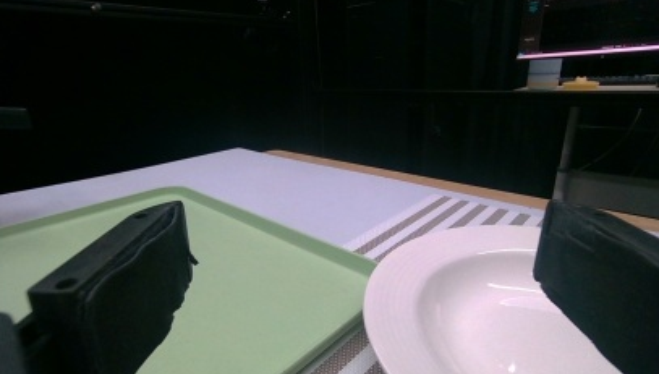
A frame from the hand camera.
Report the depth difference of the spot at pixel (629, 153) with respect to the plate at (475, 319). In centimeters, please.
Roughly 120.9 centimeters farther from the camera.
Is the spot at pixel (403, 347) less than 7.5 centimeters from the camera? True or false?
false
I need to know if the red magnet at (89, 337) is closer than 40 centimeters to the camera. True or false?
I can't see the red magnet here.
